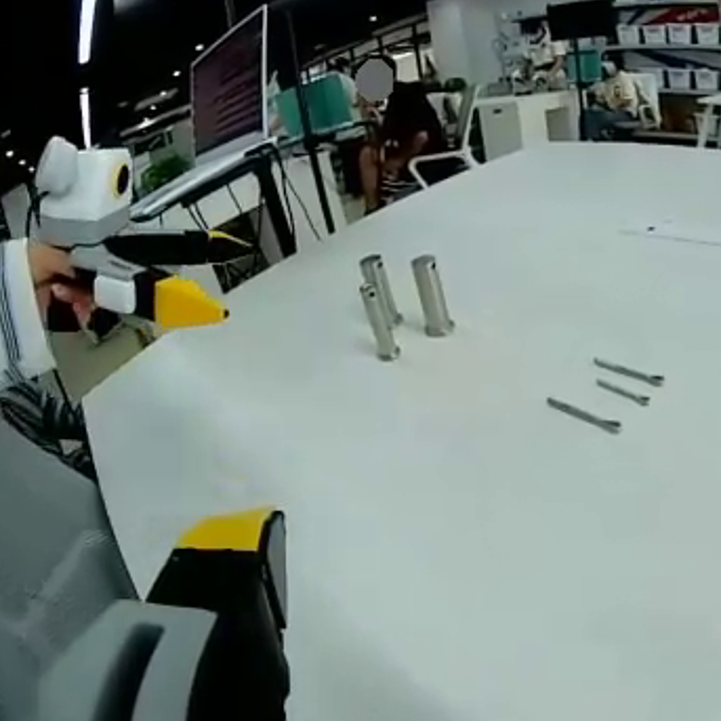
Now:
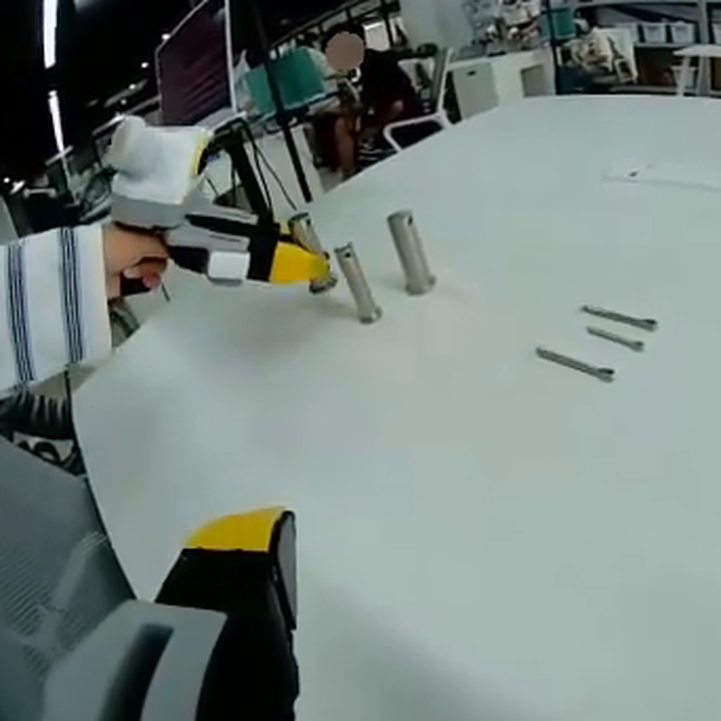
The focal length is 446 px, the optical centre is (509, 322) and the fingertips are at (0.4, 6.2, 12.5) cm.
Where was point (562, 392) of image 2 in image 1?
[569, 441]
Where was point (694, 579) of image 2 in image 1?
[688, 619]
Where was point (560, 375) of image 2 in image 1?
[568, 425]
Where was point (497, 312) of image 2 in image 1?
[511, 359]
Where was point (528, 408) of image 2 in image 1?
[536, 454]
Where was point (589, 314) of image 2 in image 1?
[599, 367]
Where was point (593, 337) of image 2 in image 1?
[602, 390]
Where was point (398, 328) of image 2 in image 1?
[415, 368]
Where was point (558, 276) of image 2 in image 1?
[573, 327]
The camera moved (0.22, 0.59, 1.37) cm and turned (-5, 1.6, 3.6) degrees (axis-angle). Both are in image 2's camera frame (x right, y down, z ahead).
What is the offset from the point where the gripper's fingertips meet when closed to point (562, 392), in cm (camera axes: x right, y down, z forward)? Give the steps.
Match in image 1: (569, 441)
Lens distortion: small
Without the rotation = (569, 441) rotated by (5, -1.6, -3.6) degrees = (561, 396)
Disparity in y = 396 - 392 = 4 px, too small to triangulate
Depth by eye ≈ 23.8 cm
Right of the camera = (x - centre x) · depth / focal length = (562 - 509) · 23.8 / 446 = 2.8 cm
Down from the camera = (y - centre y) · depth / focal length = (392 - 322) · 23.8 / 446 = 3.7 cm
From the fingertips = (right, down, depth) - fingertips = (2.8, 3.7, 23.8) - (0.4, 6.2, 12.5) = (2.4, -2.5, 11.3) cm
Between the fingers? no
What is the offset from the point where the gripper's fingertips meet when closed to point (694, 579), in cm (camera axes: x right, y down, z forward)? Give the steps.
Match in image 1: (688, 619)
Lens distortion: too large to triangulate
Depth by eye ≈ 14.2 cm
Right of the camera ≈ 7.2 cm
Down from the camera ≈ 10.0 cm
From the fingertips = (right, down, depth) - fingertips = (7.2, 10.0, 14.2) - (0.4, 6.2, 12.5) = (6.8, 3.8, 1.7) cm
Between the fingers? no
